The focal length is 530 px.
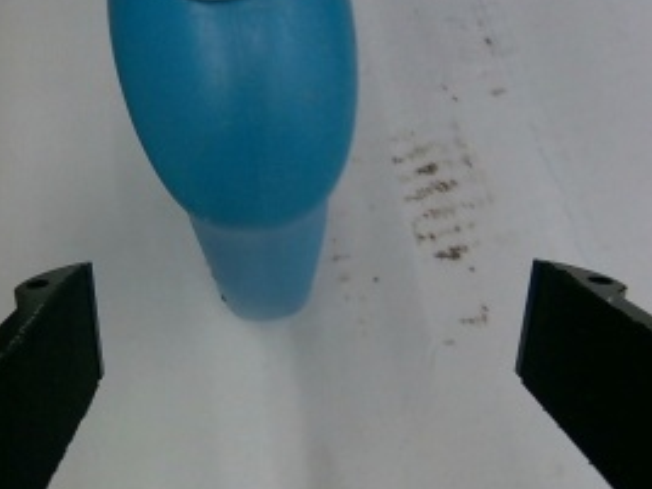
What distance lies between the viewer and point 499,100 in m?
0.298

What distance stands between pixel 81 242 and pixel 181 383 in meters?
0.088

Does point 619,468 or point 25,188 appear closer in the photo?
point 619,468

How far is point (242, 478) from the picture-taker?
0.230 m

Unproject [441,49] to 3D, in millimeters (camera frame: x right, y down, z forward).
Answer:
(62, -107, 305)

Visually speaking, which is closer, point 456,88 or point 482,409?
point 482,409

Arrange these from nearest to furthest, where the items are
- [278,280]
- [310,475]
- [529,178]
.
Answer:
[278,280] → [310,475] → [529,178]

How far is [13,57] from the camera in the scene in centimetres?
28.3

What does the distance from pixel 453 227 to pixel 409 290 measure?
40 millimetres

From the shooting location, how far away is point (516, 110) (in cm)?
29.7

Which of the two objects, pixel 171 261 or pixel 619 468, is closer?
pixel 619 468

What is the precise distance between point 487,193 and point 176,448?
19.6cm

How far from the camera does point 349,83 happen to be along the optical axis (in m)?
0.114

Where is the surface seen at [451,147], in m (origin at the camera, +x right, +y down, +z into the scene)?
(0.064, -0.050, 0.288)

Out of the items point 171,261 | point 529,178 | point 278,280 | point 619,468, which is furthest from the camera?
point 529,178

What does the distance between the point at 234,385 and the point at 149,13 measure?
0.181 m

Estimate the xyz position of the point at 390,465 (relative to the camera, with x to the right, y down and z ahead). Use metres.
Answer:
(0.028, 0.098, 0.238)

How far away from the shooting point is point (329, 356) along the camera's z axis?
0.820 feet

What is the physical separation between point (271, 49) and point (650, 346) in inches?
3.04

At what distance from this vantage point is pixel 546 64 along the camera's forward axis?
0.307m

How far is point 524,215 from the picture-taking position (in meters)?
0.280

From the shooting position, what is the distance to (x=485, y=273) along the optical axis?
0.882 feet

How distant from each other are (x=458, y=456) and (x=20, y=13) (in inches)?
13.18
